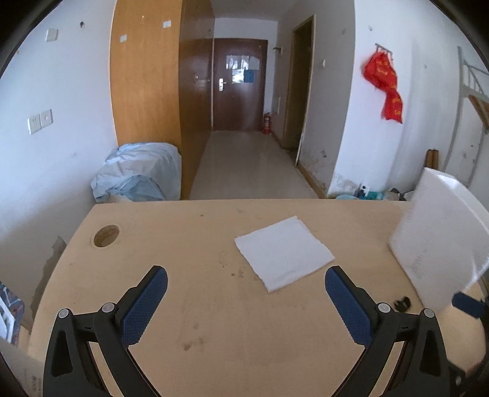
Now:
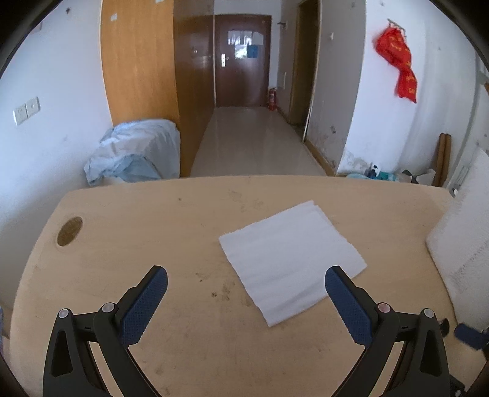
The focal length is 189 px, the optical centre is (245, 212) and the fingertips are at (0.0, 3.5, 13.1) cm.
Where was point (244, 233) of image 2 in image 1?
[251, 236]
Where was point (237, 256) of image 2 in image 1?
[248, 251]
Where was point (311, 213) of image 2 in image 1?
[296, 225]
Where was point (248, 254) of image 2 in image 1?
[254, 249]
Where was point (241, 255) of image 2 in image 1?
[250, 250]
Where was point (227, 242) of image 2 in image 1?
[240, 242]
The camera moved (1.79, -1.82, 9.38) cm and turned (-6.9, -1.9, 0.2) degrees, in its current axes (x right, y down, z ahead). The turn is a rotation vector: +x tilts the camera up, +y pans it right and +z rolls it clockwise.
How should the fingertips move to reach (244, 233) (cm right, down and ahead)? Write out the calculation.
Same point in image 1: (251, 236)
Lens distortion: small
With the camera's turn undone = (251, 236) rotated by (6.9, 1.9, -0.2) degrees = (257, 213)
Parallax in y = 213 - 233 = -20 px
Pixels from centre = 213 - 212 = 1 px
Depth = (focal length * move down - pixels from centre * move ahead) / parallax = (189 * (-1.82) - 1 * 9.38) / (-20) = (-343.98 - 9.38) / (-20) = -353.36 / (-20) = 17.7 cm
Right of the camera = (x - centre x) * depth / focal length = (244 - 245) * 17.7 / 189 = -0.1 cm
Down from the camera = (y - centre y) * depth / focal length = (233 - 212) * 17.7 / 189 = 2.0 cm
Offset = (right, down, depth) - fingertips = (-0.1, 2.0, 17.7) - (0.0, 3.5, 13.1) = (-0.1, -1.5, 4.6) cm
Would closing now pinch that exact spot? no
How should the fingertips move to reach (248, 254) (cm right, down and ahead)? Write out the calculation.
Same point in image 1: (254, 249)
Lens distortion: small
With the camera's turn undone = (254, 249) rotated by (6.9, 1.9, -0.2) degrees = (260, 226)
Parallax in y = 226 - 254 = -28 px
Pixels from centre = 226 - 212 = 14 px
Depth = (focal length * move down - pixels from centre * move ahead) / parallax = (189 * (-1.82) - 14 * 9.38) / (-28) = (-343.98 - 131.32) / (-28) = -475.3 / (-28) = 17.0 cm
Right of the camera = (x - centre x) * depth / focal length = (248 - 245) * 17.0 / 189 = 0.3 cm
Down from the camera = (y - centre y) * depth / focal length = (254 - 212) * 17.0 / 189 = 3.8 cm
Offset = (right, down, depth) - fingertips = (0.3, 3.8, 17.0) - (0.0, 3.5, 13.1) = (0.3, 0.3, 3.9) cm
Would closing now pinch that exact spot? no
